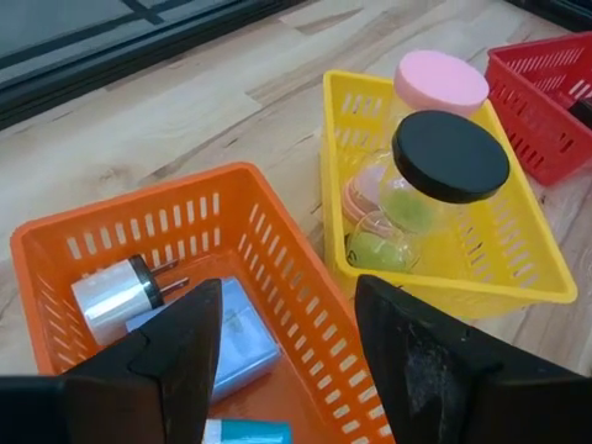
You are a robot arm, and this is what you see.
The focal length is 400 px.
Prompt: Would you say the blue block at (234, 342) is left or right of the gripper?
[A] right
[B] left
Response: B

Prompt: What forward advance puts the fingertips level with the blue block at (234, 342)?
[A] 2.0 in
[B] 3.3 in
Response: A

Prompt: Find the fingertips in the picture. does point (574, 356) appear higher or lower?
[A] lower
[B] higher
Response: A

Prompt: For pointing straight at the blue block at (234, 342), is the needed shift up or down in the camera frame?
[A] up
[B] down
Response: B

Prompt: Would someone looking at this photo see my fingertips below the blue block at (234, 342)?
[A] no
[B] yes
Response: A

